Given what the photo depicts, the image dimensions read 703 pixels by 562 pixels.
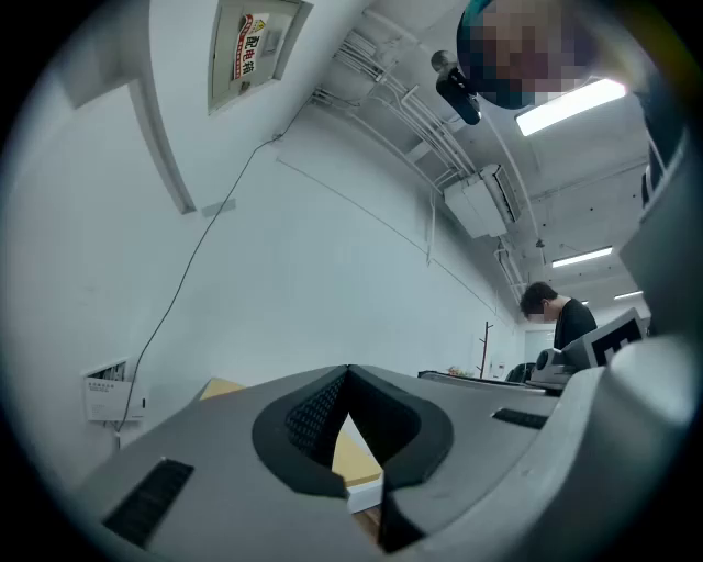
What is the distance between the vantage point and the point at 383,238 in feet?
4.345

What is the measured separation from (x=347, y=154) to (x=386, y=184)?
458 mm

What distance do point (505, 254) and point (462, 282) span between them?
1.096 meters

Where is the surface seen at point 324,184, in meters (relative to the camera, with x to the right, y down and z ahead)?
(-0.197, -0.703, 1.114)

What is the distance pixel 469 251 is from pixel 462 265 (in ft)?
1.467

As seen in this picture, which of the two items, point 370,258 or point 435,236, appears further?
point 435,236

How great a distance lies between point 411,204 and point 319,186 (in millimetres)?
1019

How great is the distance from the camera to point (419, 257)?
1.531 meters

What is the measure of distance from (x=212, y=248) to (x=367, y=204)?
1129 millimetres

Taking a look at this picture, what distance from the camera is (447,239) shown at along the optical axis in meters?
1.913

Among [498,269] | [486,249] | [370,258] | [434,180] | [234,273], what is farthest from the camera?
[498,269]

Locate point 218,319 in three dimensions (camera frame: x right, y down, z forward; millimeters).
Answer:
(-662, 198, 682)

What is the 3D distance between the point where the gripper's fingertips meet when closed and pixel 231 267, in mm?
909

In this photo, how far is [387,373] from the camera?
9.6 centimetres

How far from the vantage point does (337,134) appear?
4.126 feet

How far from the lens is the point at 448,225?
2.014 m

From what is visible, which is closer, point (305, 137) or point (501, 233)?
point (305, 137)

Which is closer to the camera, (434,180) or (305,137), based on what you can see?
(305,137)

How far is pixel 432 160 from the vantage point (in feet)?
5.025

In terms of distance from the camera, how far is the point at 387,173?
1.496 meters

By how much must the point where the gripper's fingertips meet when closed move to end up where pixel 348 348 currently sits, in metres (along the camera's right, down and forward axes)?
(-0.025, 0.385, 0.906)

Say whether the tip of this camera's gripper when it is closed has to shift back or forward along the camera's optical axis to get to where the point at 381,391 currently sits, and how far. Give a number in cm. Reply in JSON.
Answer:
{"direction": "back", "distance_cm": 3.5}

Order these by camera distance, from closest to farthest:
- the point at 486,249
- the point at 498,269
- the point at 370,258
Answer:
the point at 370,258, the point at 486,249, the point at 498,269

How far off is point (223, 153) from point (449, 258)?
7.446ft

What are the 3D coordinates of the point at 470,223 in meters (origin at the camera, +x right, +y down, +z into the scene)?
(1.543, -0.739, 1.818)

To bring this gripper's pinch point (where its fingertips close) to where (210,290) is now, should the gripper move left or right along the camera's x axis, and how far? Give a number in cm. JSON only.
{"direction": "left", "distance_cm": 71.3}

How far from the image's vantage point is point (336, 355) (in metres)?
0.968
